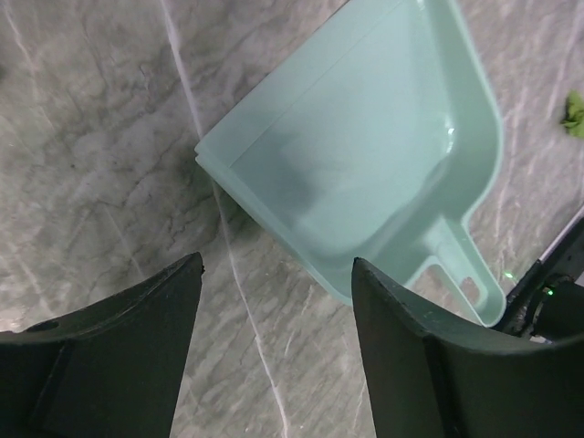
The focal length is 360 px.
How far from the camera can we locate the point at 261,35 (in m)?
0.144

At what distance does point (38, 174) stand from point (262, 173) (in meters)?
0.085

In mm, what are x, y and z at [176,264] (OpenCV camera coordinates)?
(-42, 16, 133)

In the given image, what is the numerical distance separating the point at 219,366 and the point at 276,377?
4.1 cm

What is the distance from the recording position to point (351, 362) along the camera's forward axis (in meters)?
0.244

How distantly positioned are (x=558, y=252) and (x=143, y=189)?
1.308 feet

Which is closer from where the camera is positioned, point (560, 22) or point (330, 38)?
point (330, 38)

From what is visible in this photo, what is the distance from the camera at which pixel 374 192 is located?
0.670 ft

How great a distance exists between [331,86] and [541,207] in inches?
10.34

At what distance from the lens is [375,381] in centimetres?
10.6

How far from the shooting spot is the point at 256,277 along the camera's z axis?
181 mm

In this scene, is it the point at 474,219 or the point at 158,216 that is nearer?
the point at 158,216

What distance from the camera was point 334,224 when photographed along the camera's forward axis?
19.6 cm

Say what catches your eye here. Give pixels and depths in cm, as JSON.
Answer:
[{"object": "teal dustpan", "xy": [365, 164], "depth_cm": 19.4}]

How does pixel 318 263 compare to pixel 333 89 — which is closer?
pixel 333 89

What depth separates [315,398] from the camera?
23.6 cm

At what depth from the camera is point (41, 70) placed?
0.368 ft

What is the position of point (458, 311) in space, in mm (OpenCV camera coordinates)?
(142, 76, 300)
